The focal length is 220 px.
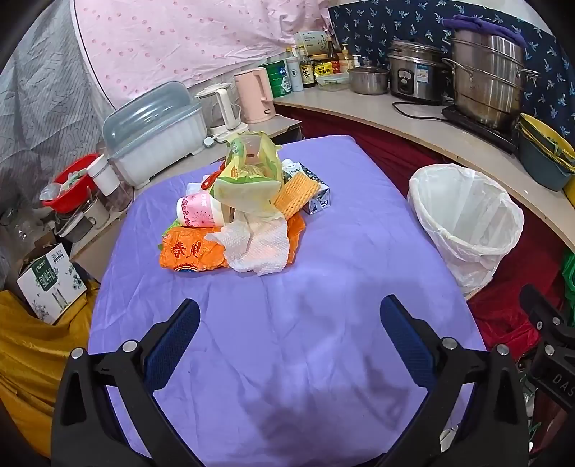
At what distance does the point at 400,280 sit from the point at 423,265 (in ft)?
0.16

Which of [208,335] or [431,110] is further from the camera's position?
[431,110]

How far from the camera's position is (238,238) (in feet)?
1.04

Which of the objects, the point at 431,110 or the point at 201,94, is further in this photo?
the point at 201,94

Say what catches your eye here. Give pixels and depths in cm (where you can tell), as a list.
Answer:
- purple-covered table (323, 287): 29.4 cm
- small milk carton (318, 198)
- pink paper cup (198, 212): 34.5 cm
- white paper towel (262, 248): 32.7 cm
- yellow foam net (297, 196)
- dish box (155, 133): 59.7 cm

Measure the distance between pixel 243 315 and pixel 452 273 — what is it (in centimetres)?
34.8

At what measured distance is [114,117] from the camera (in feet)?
1.74

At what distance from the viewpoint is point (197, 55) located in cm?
66.5

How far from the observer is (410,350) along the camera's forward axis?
2.83 inches

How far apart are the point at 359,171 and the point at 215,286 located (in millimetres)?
374

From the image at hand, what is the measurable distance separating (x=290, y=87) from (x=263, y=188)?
936 millimetres

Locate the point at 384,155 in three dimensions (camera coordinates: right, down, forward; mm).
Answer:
(325, -263, 663)

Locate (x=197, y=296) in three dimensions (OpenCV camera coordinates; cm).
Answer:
(-14.0, 9.8, 31.2)

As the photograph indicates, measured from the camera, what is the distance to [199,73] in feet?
2.40

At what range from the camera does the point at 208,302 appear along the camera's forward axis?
11.94 inches

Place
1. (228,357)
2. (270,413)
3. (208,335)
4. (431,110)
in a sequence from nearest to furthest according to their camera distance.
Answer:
(270,413), (228,357), (208,335), (431,110)

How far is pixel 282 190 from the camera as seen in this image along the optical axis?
36.9cm

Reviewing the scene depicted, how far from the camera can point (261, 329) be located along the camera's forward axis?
267 mm
